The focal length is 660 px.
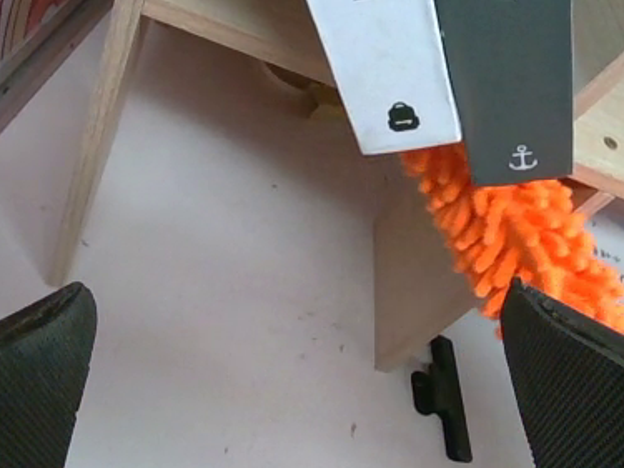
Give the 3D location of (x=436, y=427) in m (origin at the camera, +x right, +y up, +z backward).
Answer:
(0.095, -0.147, -0.503)

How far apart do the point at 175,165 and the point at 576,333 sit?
0.46m

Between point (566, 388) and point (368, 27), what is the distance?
0.14m

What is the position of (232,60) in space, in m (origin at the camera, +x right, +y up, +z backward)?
(-0.079, 0.171, -0.642)

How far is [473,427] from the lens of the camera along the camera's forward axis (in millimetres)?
518

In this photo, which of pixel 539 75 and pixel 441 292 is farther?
pixel 441 292

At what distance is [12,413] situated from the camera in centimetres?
10.7

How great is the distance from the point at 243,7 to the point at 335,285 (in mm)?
301

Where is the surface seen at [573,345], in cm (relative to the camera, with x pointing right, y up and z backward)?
(4.4, -1.9, -11.0)

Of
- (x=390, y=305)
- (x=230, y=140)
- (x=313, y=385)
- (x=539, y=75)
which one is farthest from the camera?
(x=230, y=140)

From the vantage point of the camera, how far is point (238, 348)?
0.47m

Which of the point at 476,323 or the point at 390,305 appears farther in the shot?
the point at 476,323

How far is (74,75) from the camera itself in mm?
547

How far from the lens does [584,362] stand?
0.11 metres

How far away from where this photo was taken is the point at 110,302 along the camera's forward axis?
448 mm

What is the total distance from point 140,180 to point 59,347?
40.4 cm

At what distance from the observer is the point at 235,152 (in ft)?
1.89

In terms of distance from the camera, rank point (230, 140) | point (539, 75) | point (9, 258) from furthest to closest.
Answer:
point (230, 140) > point (9, 258) > point (539, 75)

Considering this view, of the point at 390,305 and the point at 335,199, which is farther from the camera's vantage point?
the point at 335,199

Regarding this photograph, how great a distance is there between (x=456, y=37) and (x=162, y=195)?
349mm

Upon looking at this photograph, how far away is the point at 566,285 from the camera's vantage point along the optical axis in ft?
0.99

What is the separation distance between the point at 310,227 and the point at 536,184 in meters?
0.28

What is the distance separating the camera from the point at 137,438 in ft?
1.33
